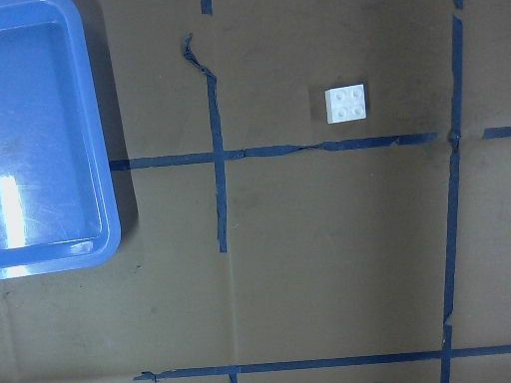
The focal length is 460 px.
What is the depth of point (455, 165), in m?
0.471
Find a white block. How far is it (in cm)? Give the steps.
Pixel: (345, 100)
Edge pixels: (326, 106), (364, 101)
Apparent span = √((364 - 326)² + (106 - 101)²) = 38 px
True span ≈ 3.5 cm
Depth = focal length × true span / apparent span = 460 × 3.5 / 38 = 42.4 cm
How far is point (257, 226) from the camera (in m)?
0.487
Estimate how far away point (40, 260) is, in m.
0.471
